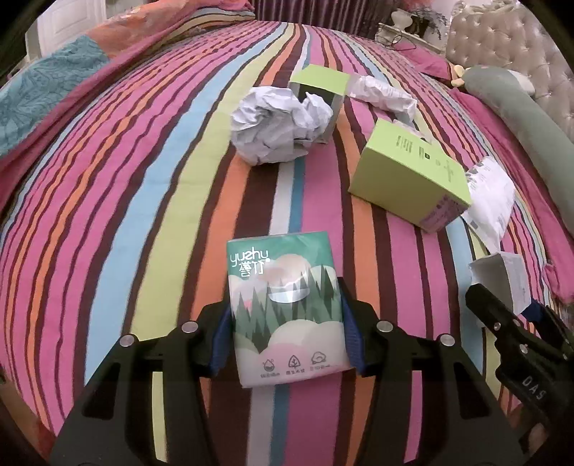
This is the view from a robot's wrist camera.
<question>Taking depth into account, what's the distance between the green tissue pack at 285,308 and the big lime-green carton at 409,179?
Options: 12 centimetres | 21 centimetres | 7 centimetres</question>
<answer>12 centimetres</answer>
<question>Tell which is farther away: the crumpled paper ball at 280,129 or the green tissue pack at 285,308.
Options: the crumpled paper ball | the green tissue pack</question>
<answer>the crumpled paper ball</answer>
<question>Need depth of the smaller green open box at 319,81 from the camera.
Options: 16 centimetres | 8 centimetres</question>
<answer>16 centimetres</answer>
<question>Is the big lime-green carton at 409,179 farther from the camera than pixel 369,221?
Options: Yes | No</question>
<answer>No</answer>
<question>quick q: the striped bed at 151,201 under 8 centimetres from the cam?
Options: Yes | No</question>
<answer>No</answer>
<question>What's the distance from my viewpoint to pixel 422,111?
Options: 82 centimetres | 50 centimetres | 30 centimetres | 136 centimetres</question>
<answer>30 centimetres</answer>
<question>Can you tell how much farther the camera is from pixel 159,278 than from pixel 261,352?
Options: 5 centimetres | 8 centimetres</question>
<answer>5 centimetres</answer>
